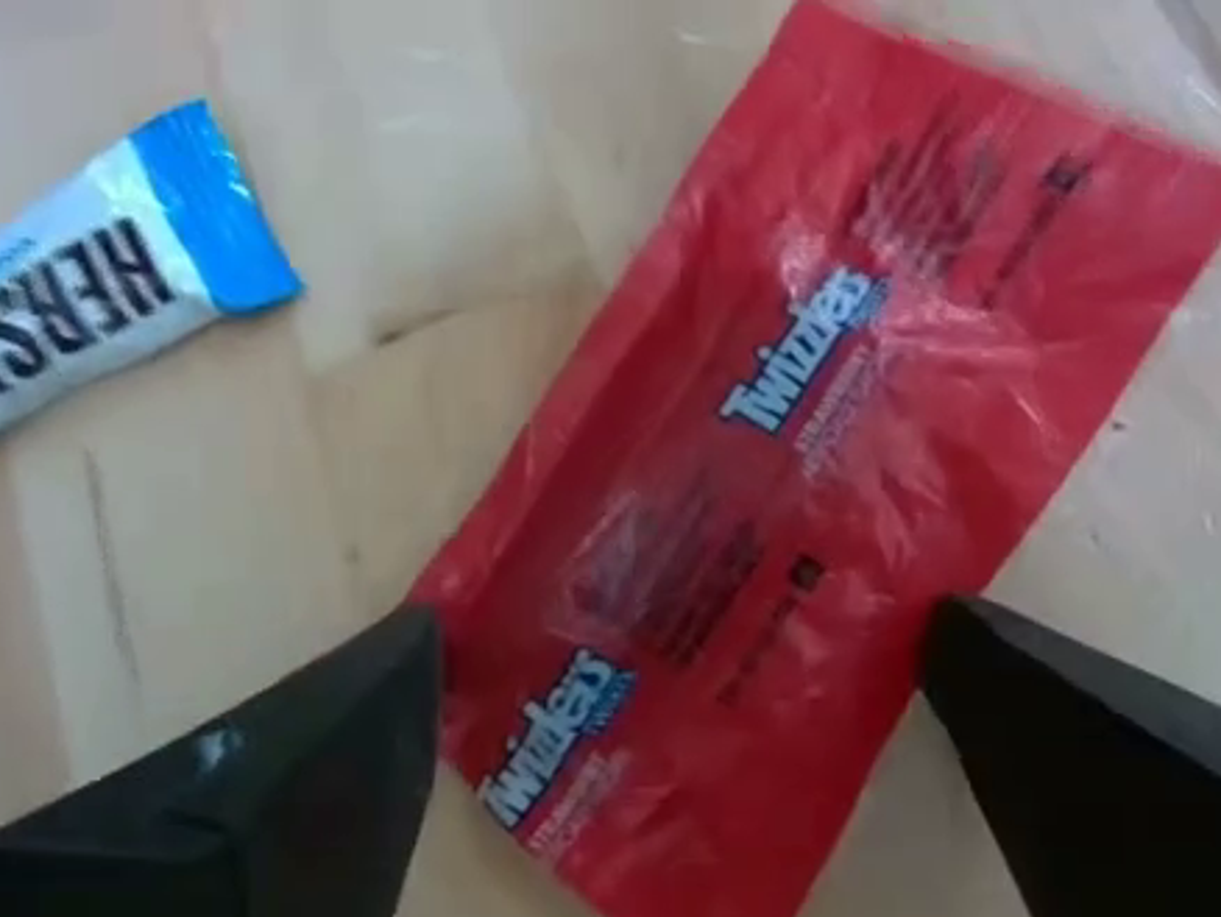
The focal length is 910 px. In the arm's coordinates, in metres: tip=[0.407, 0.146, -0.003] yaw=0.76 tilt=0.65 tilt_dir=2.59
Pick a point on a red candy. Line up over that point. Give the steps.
Red candy: at (815, 478)
Where the gripper would land: (721, 651)
Offset right in the picture: about 0.012 m
Offset up in the picture: about 0.019 m
Picture right, in the arm's axes = (cos(yaw), sin(yaw)) = (cos(0.76), sin(0.76)) = (0.725, 0.689)
Picture up, in the arm's axes = (-sin(yaw), cos(yaw)) = (-0.689, 0.725)
Move = offset right * picture right + offset up * picture up = 0.012 * (0.725, 0.689) + 0.019 * (-0.689, 0.725) = (-0.004, 0.022) m
New position = tip + move = (0.407, 0.146) + (-0.004, 0.022) = (0.403, 0.168) m
Distance to move = sqrt((-0.004)^2 + 0.022^2) = 0.022 m
Lined up before moving (within 0.02 m)? 0.022 >= 0.02, so no
